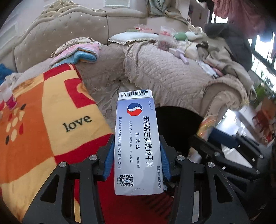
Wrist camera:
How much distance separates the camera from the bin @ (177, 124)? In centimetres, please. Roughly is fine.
Around 26 centimetres
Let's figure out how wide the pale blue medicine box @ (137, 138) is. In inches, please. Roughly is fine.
Around 2 inches
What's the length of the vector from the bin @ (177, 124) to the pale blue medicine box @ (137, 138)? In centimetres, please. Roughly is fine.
Around 19 centimetres
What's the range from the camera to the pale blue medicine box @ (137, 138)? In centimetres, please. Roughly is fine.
Around 10 centimetres
